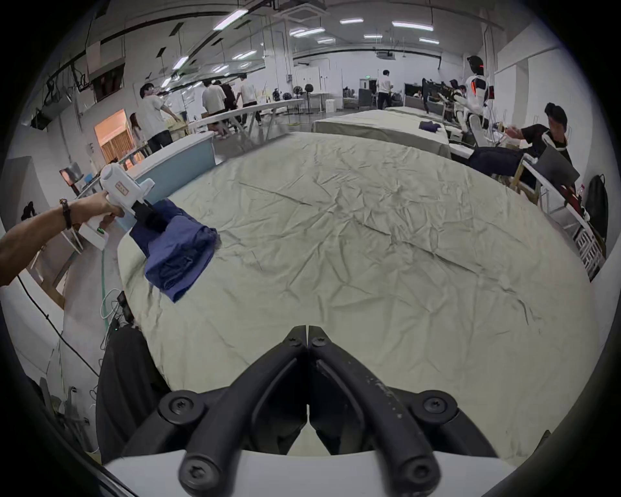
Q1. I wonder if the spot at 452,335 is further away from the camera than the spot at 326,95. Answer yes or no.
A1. No.

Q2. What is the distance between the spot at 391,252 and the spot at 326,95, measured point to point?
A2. 733.8 centimetres.

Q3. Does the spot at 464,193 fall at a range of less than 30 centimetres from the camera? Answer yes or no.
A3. No.

